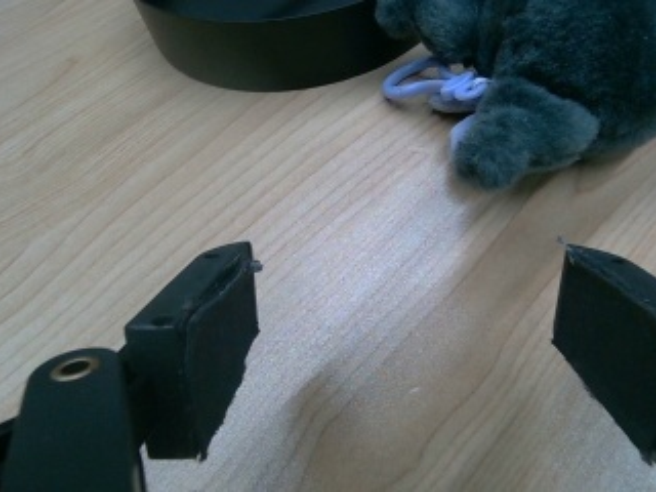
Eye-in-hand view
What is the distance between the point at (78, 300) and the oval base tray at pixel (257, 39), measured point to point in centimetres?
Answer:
11.1
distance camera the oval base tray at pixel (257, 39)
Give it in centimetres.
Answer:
17.0
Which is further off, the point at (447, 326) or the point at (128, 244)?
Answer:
point at (128, 244)
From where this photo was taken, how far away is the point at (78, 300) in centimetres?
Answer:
14.7
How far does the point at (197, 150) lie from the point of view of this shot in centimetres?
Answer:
17.6
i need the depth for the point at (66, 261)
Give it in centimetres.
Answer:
15.7
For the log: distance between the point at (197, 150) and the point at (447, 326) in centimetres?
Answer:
11.6
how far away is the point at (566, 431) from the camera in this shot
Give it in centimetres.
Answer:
10.3
